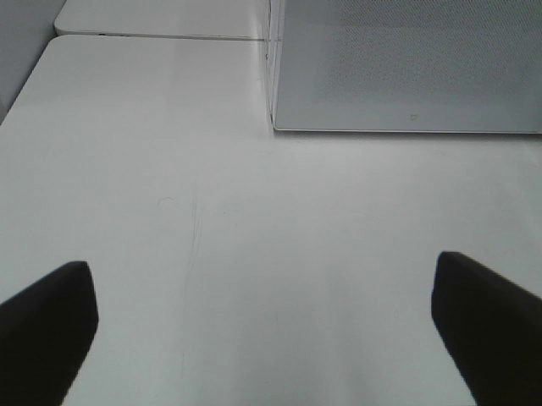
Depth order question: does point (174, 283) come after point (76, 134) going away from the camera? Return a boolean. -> False
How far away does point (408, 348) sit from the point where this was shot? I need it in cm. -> 36.6 centimetres
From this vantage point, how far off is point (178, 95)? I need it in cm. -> 59.6 centimetres
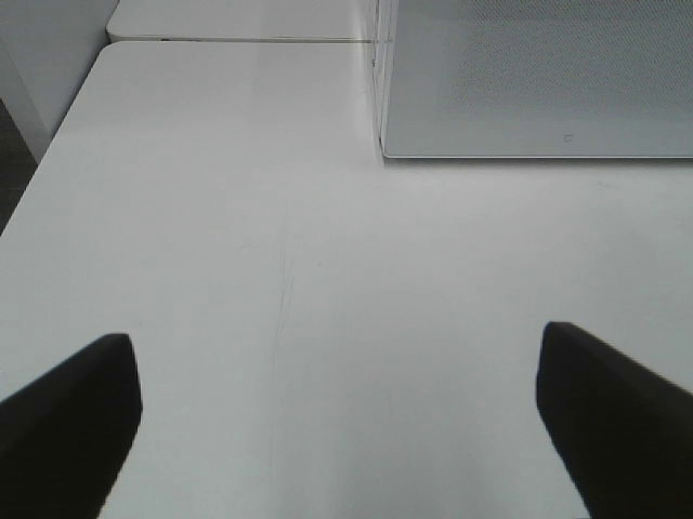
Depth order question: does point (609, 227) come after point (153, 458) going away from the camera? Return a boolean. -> True
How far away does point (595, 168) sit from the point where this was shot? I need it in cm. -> 52.7 centimetres
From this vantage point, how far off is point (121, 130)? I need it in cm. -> 57.0 centimetres
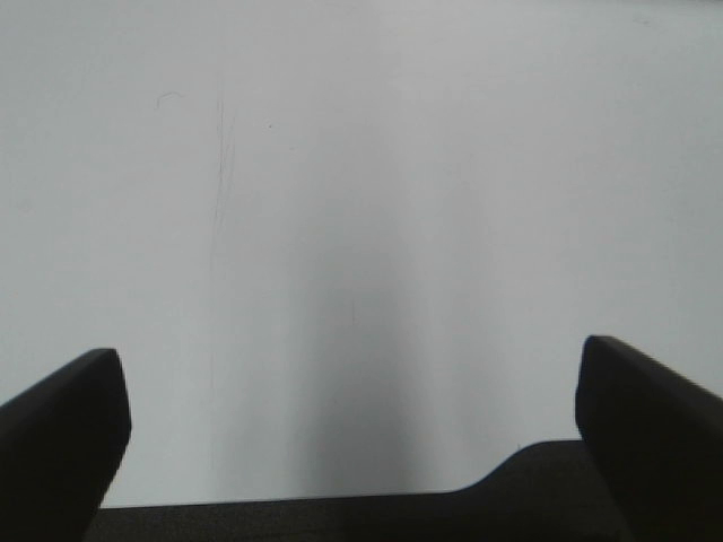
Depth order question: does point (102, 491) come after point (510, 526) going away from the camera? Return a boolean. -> False
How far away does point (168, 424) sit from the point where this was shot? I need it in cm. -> 30.6 centimetres
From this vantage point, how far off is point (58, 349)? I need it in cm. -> 31.2 centimetres
